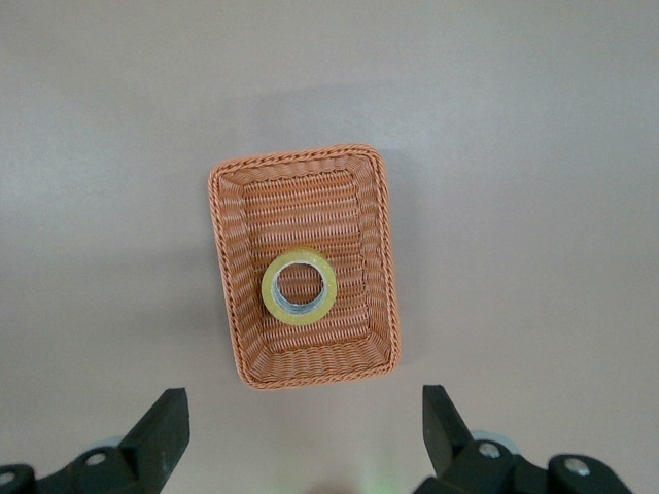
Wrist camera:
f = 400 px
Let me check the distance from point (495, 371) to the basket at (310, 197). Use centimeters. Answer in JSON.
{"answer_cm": 41.7}
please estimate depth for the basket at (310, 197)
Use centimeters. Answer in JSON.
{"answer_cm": 60.1}
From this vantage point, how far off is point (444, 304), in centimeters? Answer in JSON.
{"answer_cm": 63.7}
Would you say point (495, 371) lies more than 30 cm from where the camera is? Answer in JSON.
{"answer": true}
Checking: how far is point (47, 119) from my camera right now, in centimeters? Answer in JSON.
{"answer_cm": 58.2}
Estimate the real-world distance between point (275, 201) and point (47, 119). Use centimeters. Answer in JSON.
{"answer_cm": 35.5}
